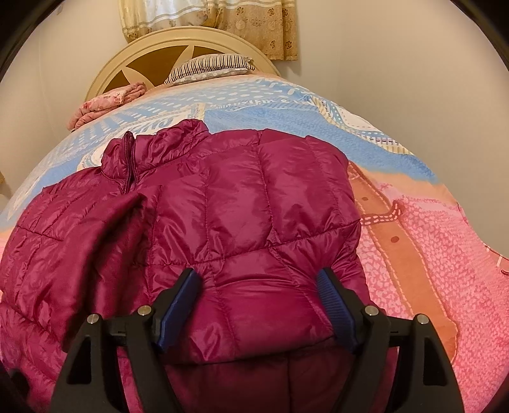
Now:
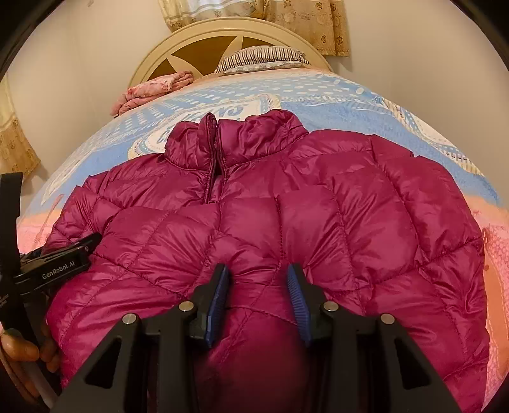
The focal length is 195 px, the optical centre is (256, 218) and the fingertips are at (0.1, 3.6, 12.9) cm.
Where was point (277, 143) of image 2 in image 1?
[181, 149]
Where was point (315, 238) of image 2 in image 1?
[181, 218]
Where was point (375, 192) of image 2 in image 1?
[240, 177]
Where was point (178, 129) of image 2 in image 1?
[110, 145]
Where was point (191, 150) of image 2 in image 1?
[116, 163]
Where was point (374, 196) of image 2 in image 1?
[238, 181]
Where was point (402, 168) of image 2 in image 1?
[276, 154]
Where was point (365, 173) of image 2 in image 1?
[238, 163]
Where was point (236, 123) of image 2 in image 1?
[148, 137]
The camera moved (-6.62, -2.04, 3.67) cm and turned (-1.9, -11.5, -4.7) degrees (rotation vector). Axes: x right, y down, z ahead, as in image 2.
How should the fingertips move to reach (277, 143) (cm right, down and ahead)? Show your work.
Same point in image 1: (181, 149)
Lens distortion: too large to triangulate
Depth by eye: about 20.4 cm
Right of the camera: about 2.3 cm
Down from the camera: about -8.2 cm
From the fingertips = (right, down, depth) - fingertips = (2.3, -8.2, 20.4) - (0.1, 3.6, 12.9) = (2.2, -11.8, 7.5) cm
Between the fingers? no
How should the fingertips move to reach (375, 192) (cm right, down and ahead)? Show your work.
Same point in image 1: (240, 177)
Lens distortion: too large to triangulate
Depth by eye: about 12.5 cm
Right of the camera: about 8.9 cm
Down from the camera: about -2.0 cm
From the fingertips = (right, down, depth) - fingertips = (8.9, -2.0, 12.5) - (0.1, 3.6, 12.9) = (8.8, -5.6, -0.4) cm
Between the fingers? no
